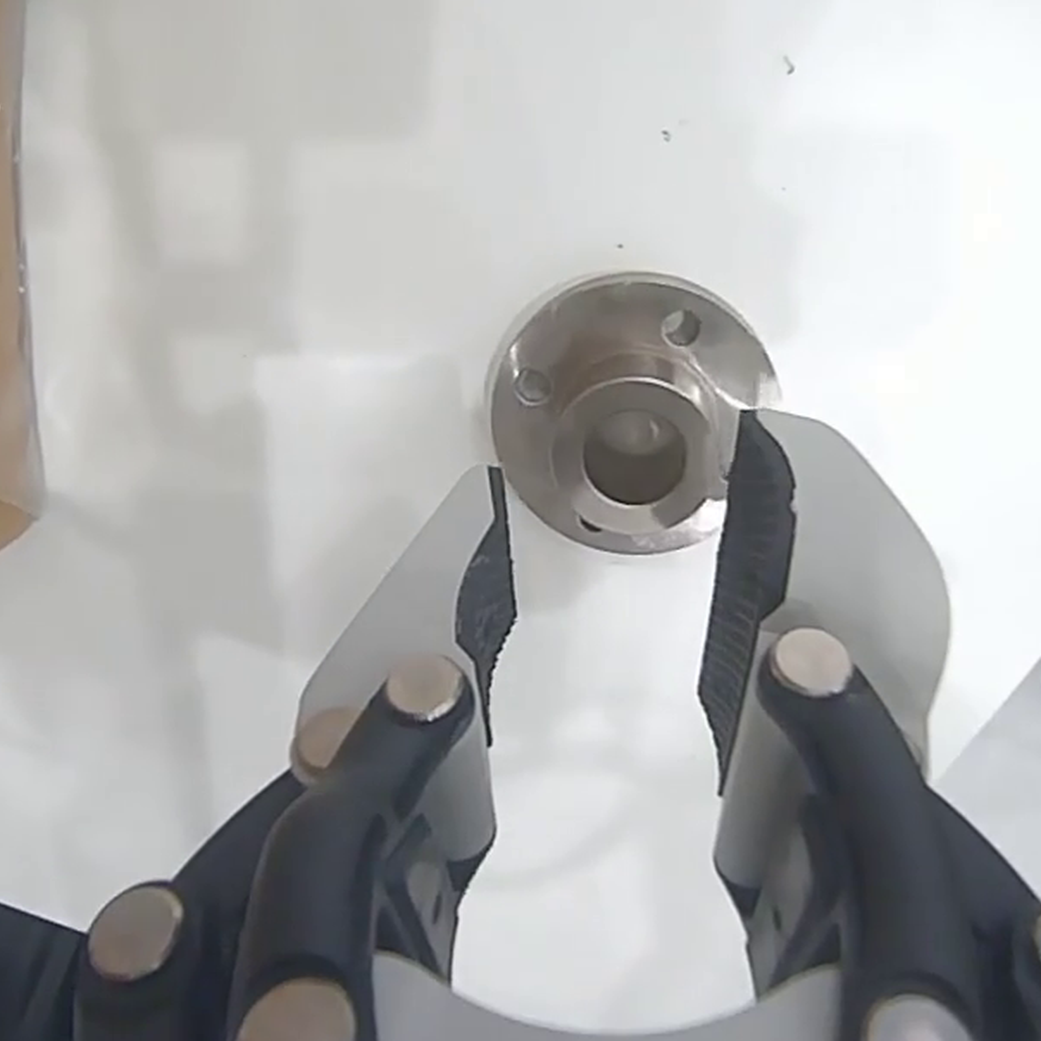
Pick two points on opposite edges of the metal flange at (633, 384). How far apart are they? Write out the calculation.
Real size ≈ 5.5 cm
Endpoints: (563, 534), (682, 282)
Size in pixels = sqrt((682 - 563)^2 + (534 - 282)^2) = 279 px
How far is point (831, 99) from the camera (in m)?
0.139
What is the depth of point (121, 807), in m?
0.218
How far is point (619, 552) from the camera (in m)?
0.170
